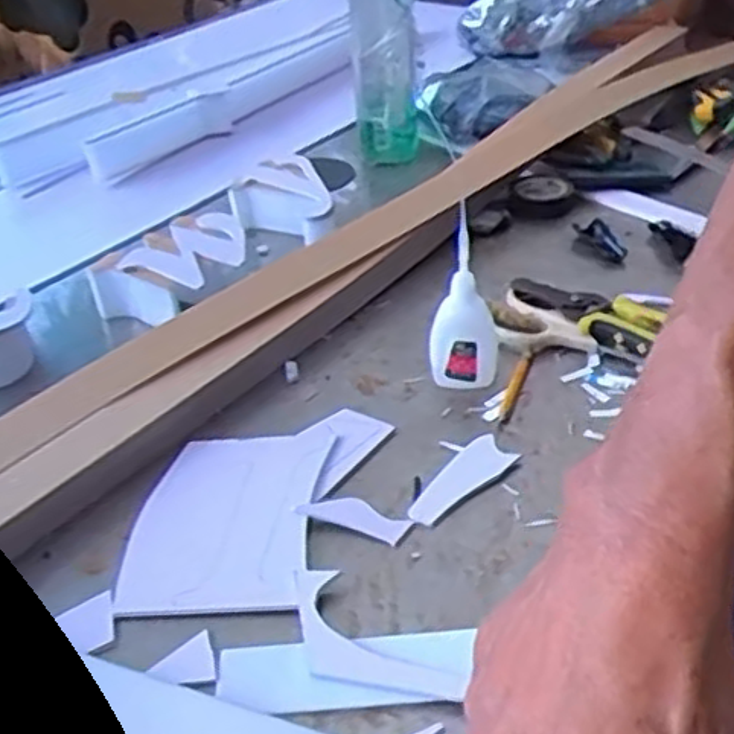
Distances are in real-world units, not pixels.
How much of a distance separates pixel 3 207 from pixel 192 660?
619 mm

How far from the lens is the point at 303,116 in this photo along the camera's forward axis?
3.624 ft

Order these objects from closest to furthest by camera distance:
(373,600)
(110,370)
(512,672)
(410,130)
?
(512,672) < (373,600) < (110,370) < (410,130)

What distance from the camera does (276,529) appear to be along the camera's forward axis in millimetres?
501

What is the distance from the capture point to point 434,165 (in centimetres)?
96.0

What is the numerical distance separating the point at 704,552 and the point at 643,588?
0.018 metres

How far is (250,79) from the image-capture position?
106.2cm

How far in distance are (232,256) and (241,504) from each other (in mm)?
241

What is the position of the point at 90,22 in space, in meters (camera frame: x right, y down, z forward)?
(-0.569, -0.708, 1.921)

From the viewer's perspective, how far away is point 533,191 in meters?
0.835

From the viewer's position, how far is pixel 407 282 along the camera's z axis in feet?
2.410

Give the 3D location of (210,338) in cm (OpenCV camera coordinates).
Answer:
(-10.7, -1.9, 62.2)

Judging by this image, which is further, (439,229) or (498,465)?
(439,229)

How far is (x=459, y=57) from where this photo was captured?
126.1cm

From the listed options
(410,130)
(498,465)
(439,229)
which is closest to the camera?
(498,465)

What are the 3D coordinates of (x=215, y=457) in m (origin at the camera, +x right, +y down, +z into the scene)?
(-0.093, 0.056, 0.554)

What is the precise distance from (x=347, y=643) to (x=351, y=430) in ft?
0.552

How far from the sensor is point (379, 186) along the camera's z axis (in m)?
0.932

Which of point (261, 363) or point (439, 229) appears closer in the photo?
point (261, 363)

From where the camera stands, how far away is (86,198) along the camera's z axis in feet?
3.050

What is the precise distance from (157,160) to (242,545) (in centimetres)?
58.8

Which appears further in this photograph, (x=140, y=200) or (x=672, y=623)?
(x=140, y=200)

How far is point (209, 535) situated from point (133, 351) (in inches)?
6.50
